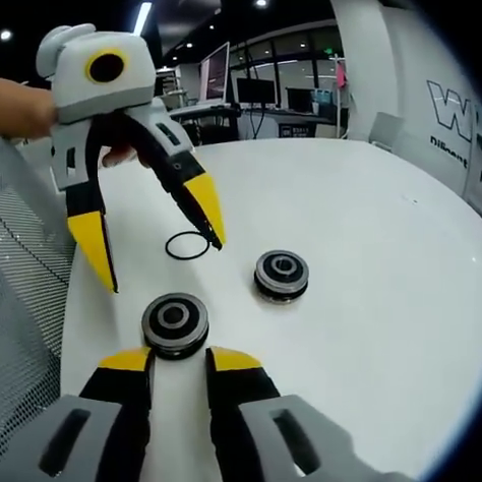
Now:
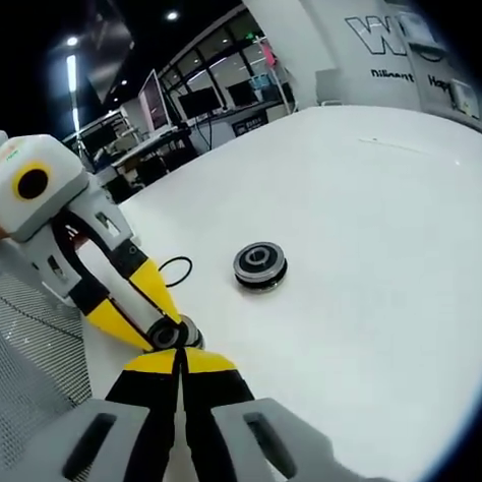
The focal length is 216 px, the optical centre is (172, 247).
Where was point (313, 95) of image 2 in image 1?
[367, 131]
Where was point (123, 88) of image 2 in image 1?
[186, 51]
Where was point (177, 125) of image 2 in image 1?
[230, 103]
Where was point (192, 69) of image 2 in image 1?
[261, 58]
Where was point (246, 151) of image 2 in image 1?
[294, 154]
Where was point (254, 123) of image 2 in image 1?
[301, 131]
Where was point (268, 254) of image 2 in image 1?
[295, 268]
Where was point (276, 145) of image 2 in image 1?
[321, 162]
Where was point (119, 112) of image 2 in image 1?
[173, 71]
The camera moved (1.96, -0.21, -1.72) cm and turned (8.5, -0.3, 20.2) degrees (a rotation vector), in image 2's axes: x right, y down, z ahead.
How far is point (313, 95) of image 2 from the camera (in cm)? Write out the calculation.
In image 1: (367, 131)
Lens distortion: too large to triangulate
Estimated depth ≈ 146.8 cm
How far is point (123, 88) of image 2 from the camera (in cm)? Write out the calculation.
In image 1: (186, 51)
Lens distortion: too large to triangulate
Estimated depth ≈ 398.1 cm
